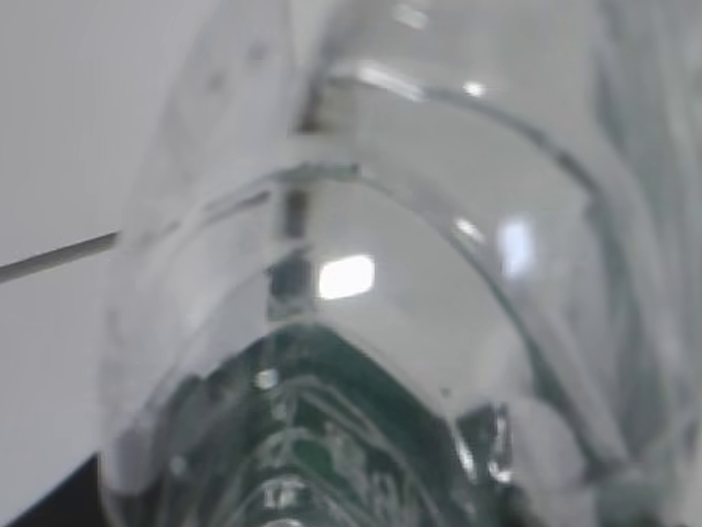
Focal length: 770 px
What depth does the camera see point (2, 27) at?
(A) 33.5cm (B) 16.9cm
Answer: A
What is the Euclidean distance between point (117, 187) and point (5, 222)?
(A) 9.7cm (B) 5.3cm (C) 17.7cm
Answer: B
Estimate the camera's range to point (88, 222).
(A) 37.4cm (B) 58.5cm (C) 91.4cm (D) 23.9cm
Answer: A
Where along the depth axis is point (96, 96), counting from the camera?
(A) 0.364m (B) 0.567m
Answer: A
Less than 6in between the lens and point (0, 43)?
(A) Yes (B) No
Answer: B
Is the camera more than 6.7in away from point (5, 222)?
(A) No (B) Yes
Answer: B
